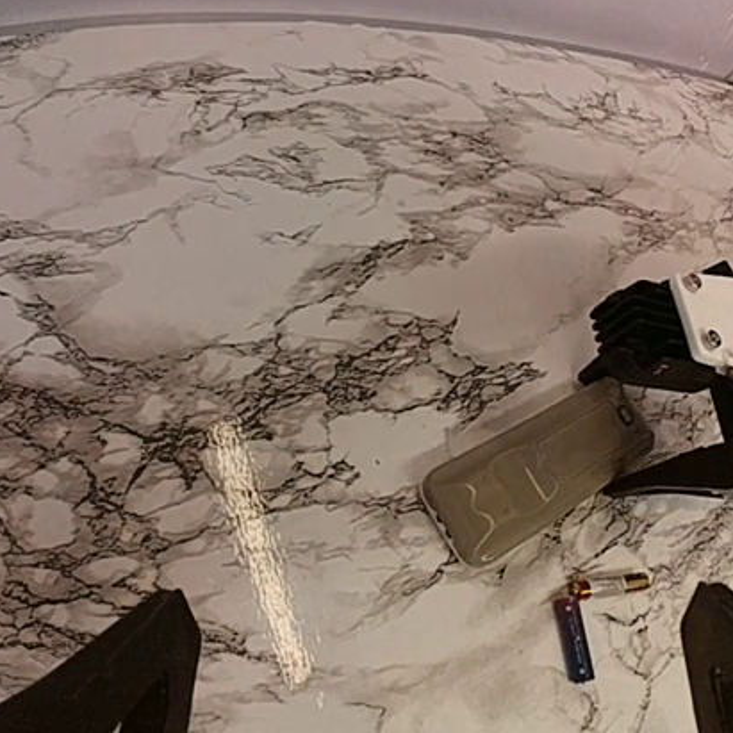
If you covered the half of the photo that doesn't show the purple-wrapped cylindrical battery at (568, 609), which half would stay visible, right or left?
right
To approach the slim grey-tan rectangular remote control from its side facing toward the gripper, should you come in from the left or right, in the camera's view?
left
If y grows downward from the top of the photo, does the purple-wrapped cylindrical battery at (568, 609) have a smaller y than the slim grey-tan rectangular remote control?
no
